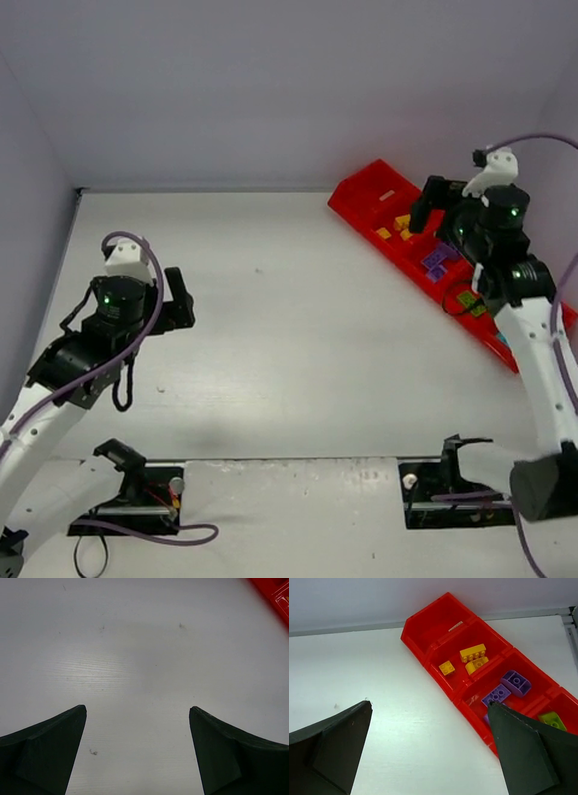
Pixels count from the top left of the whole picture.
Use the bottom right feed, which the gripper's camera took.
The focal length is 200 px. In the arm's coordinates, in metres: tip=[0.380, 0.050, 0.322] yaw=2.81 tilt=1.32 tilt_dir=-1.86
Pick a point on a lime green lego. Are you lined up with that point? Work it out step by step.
Lime green lego: pixel (552, 720)
Spot straight below the gripper: (454, 750)
Error right in the image ≈ 0.204 m
Error up in the image ≈ 0.049 m
Image right, in the arm's axes = (cos(yaw), sin(yaw)) = (cos(2.81), sin(2.81)) = (-0.946, 0.326)
Image up, in the arm's axes = (-sin(yaw), cos(yaw)) = (-0.326, -0.946)
Move = error right * image right + error up * image up = 0.204 * (-0.946, 0.326) + 0.049 * (-0.326, -0.946) = (-0.209, 0.020) m
New position = tip + move = (0.380, 0.050) + (-0.209, 0.020) = (0.171, 0.070) m
Length of the move = sqrt((-0.209)^2 + 0.020^2) = 0.210 m
Lined up (within 0.02 m)? 0.210 >= 0.02, so no
